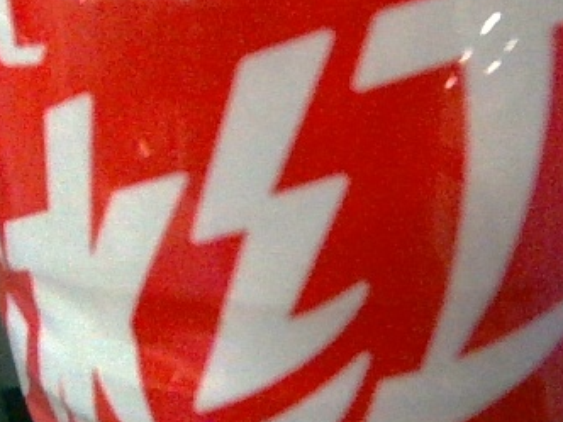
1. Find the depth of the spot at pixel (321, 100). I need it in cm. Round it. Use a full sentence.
The spot at pixel (321, 100) has a depth from the camera of 6 cm.
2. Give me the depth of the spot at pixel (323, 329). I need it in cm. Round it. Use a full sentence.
The camera sees the spot at pixel (323, 329) at a depth of 7 cm.
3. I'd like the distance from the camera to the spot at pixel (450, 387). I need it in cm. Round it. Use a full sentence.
Relative to the camera, the spot at pixel (450, 387) sits at a depth of 8 cm.
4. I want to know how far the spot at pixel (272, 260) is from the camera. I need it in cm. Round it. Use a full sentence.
The estimated depth of the spot at pixel (272, 260) from the camera is 7 cm.
